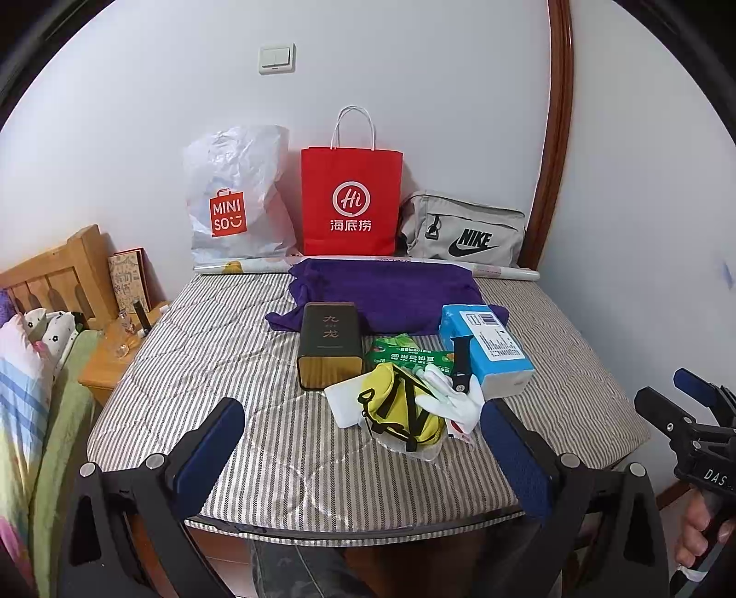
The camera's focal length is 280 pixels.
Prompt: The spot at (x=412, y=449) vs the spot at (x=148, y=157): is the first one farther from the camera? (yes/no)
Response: No

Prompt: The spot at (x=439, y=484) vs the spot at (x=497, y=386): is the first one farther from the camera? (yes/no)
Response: No

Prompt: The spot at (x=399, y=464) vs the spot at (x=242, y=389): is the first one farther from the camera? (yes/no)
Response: No

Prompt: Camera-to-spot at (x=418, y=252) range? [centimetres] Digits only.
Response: 69

